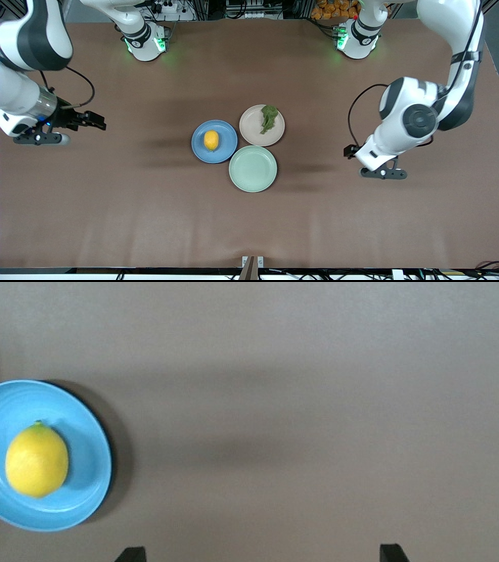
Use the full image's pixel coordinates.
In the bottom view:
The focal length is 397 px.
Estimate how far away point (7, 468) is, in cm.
45.8
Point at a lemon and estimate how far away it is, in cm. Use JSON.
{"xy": [36, 460], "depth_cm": 45.6}
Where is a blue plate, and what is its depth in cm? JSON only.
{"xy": [87, 456], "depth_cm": 50.8}
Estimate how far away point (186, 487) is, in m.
0.51
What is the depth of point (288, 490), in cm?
50.5
